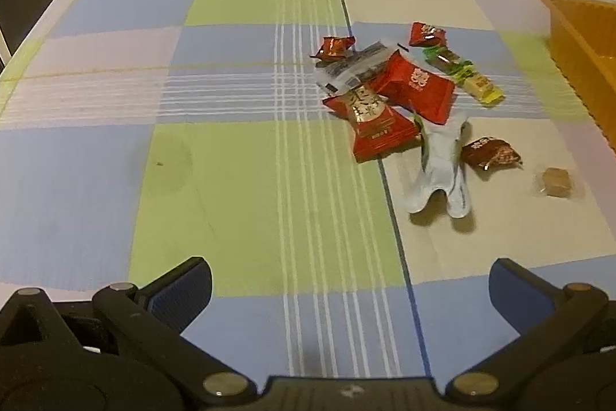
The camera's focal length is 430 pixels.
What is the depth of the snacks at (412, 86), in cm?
35.9
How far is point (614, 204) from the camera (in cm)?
30.7
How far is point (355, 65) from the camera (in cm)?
35.9
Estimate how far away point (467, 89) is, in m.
0.38
